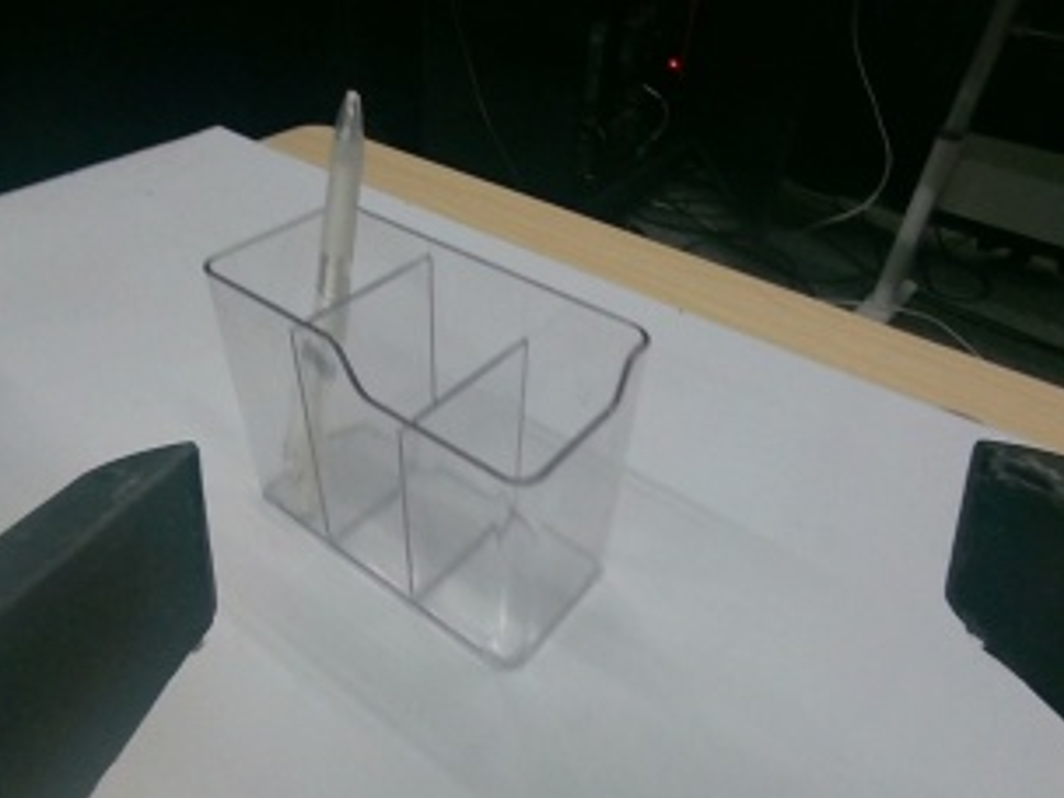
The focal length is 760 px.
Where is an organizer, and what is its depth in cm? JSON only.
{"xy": [397, 449], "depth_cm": 21.0}
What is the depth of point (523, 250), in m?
0.452
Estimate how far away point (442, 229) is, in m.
0.465
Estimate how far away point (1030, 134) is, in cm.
132.6
